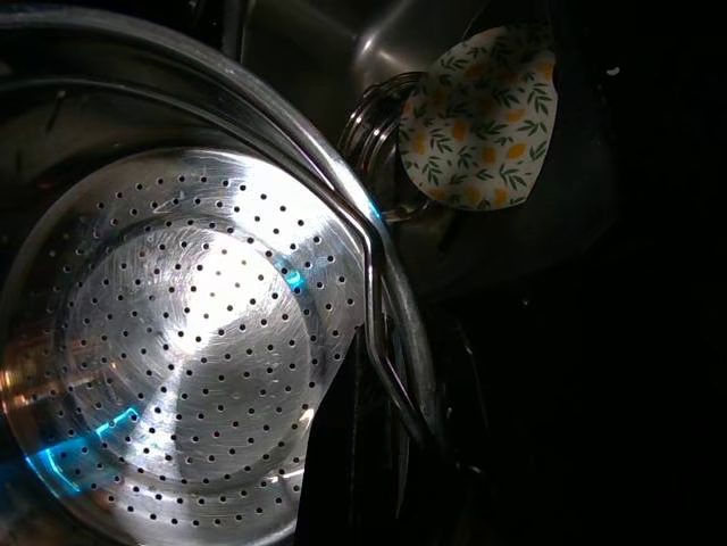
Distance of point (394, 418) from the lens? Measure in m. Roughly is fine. 0.07 m, roughly.
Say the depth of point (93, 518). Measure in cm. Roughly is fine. About 17 cm from the camera.
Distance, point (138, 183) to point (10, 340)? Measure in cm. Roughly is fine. 8 cm
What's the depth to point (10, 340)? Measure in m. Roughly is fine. It's 0.16 m away.
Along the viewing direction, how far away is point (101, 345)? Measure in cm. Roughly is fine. I'd estimate 16 cm.
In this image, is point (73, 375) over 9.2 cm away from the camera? Yes
